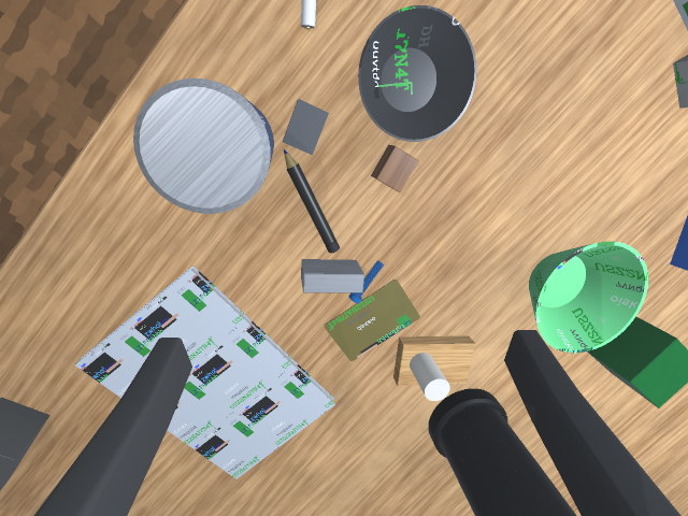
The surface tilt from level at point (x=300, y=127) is 0°.
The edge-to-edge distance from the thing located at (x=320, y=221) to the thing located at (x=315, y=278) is 8 mm.
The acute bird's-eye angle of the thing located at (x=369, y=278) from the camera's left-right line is 55°.
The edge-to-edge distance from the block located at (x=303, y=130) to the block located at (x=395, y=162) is 56 mm.
